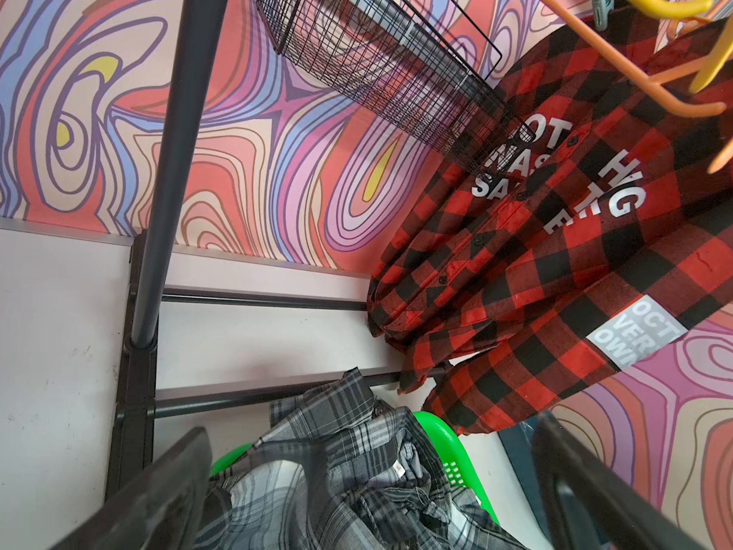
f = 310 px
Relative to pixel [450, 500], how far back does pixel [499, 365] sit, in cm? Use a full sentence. The depth of pixel [499, 365] exceeds that of pixel [450, 500] by 6.6 cm.
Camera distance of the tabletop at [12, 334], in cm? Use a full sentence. In this image, the depth of the tabletop at [12, 334] is roughly 33.5 cm.
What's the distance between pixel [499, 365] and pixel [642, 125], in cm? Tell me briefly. Going straight from pixel [499, 365] to pixel [642, 125] covers 31.8 cm.
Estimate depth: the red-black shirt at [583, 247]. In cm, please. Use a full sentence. As far as I can tell, the red-black shirt at [583, 247] is 37.9 cm from the camera.
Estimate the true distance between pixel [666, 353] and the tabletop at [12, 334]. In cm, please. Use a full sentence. Measured in 3D, the distance from pixel [666, 353] to the tabletop at [12, 334] is 102.8 cm.
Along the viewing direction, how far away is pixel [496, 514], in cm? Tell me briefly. The z-distance from the camera to pixel [496, 514] is 54.4 cm.
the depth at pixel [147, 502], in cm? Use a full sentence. In this image, the depth of pixel [147, 502] is roughly 6.5 cm.
